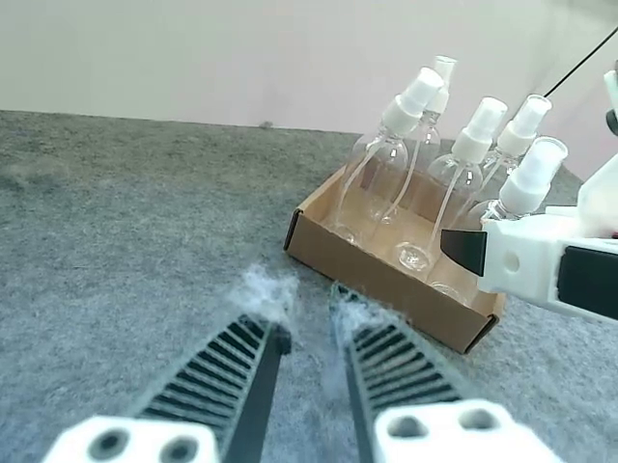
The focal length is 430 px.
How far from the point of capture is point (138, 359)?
230 mm

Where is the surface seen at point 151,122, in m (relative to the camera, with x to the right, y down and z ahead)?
(-0.157, -0.107, 0.435)

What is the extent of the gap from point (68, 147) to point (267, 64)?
0.21m

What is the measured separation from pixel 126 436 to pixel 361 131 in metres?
0.52

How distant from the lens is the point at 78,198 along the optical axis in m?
0.32

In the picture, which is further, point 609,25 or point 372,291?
point 609,25

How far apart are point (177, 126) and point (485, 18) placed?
1.242 feet

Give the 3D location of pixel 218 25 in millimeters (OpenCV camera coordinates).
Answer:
(-84, -190, 408)

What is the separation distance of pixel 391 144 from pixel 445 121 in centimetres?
32.8

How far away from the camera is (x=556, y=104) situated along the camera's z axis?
0.65m

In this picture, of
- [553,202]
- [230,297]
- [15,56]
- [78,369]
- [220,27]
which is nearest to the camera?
[78,369]

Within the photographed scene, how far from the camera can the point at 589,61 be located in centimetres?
61.8

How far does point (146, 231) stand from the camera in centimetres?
30.9

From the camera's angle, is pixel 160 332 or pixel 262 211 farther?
pixel 262 211

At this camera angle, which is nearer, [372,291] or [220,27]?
[372,291]

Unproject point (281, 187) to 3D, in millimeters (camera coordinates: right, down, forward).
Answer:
(-26, -40, 409)

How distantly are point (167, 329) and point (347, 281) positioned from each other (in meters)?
0.13

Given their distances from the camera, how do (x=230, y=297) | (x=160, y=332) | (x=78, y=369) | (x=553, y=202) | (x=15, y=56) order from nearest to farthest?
(x=78, y=369)
(x=160, y=332)
(x=230, y=297)
(x=15, y=56)
(x=553, y=202)

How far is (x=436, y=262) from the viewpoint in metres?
0.38

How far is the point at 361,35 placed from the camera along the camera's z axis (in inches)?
18.60

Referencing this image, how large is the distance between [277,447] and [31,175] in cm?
25.8

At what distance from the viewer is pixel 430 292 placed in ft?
0.94

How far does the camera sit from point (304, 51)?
459 millimetres
